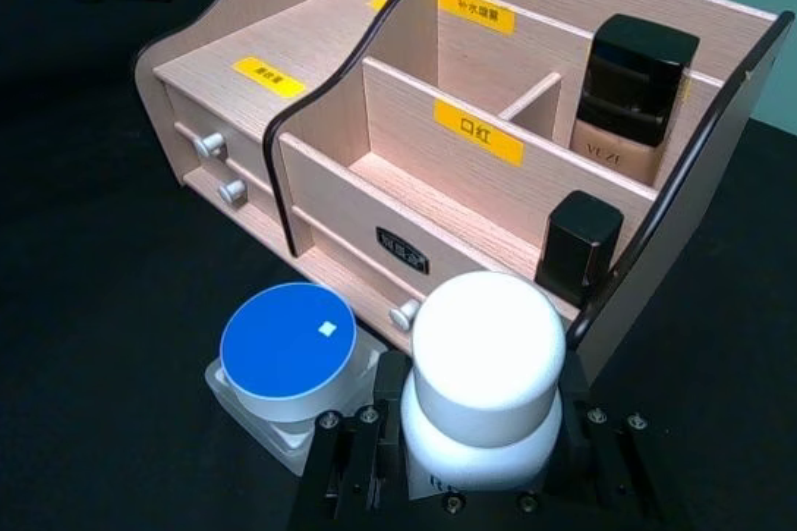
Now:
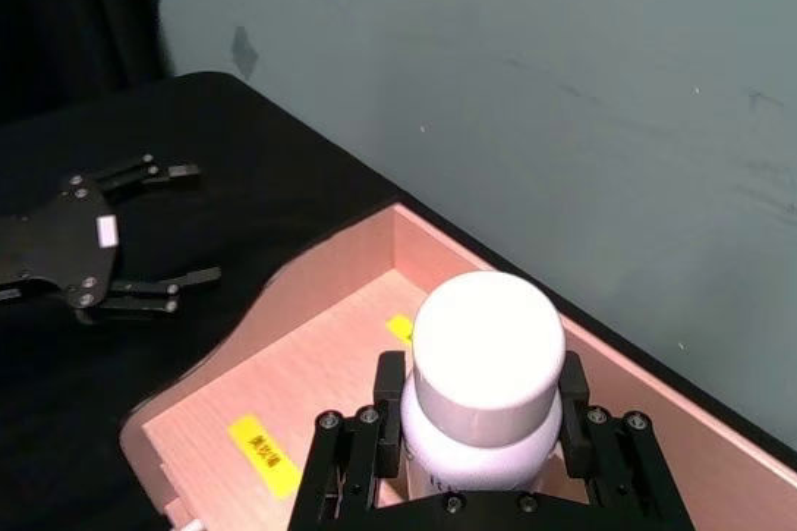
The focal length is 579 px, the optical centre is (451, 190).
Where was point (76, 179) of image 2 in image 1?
out of view
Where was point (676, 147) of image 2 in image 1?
out of view
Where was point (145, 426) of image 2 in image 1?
[156, 69]
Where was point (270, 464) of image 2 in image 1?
[275, 81]
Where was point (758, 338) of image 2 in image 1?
hidden
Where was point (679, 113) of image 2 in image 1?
out of view
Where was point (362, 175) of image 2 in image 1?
out of view
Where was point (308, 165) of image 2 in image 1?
out of view
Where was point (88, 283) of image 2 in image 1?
out of view
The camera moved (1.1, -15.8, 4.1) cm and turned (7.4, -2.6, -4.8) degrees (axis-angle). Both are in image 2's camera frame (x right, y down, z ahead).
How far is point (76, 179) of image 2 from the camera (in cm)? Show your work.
Match in image 1: out of view, so can't triangulate
Depth ≈ 34.0 cm
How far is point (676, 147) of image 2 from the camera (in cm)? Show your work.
Match in image 1: out of view, so can't triangulate
Depth ≈ 37.4 cm
